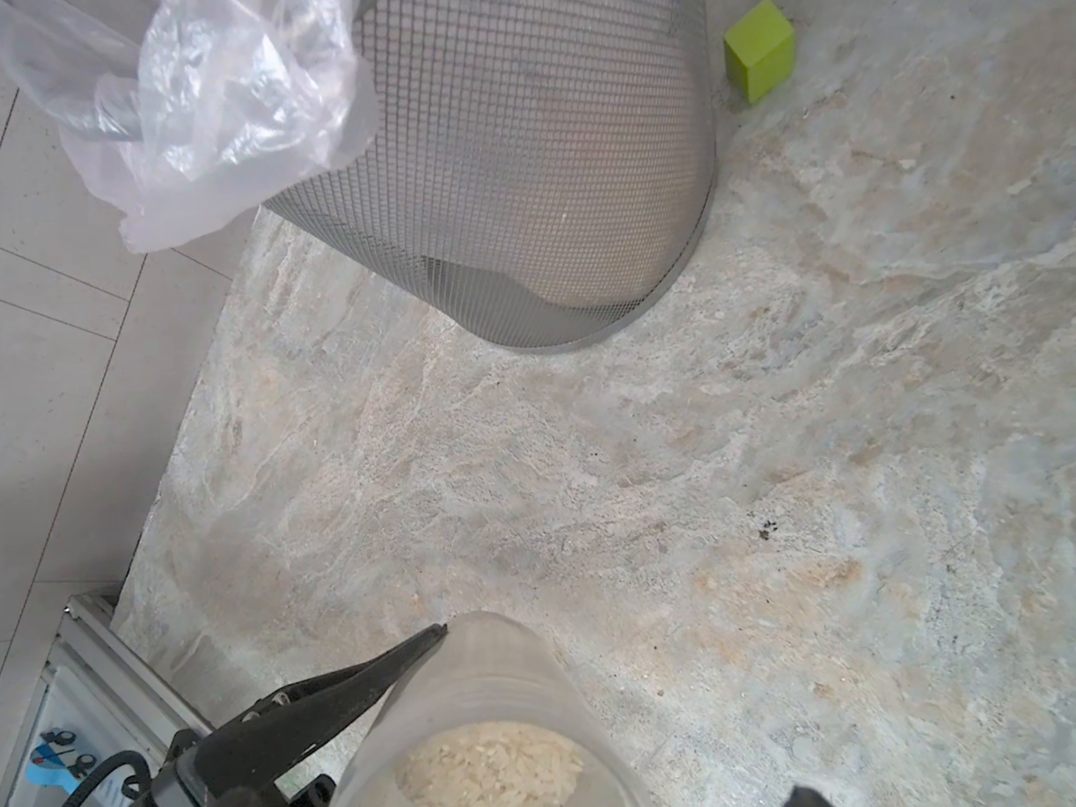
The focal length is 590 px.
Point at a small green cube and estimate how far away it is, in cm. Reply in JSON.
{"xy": [758, 40], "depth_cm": 35.1}
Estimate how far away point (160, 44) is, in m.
0.141
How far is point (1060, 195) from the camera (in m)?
0.309
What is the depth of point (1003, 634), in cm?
29.9
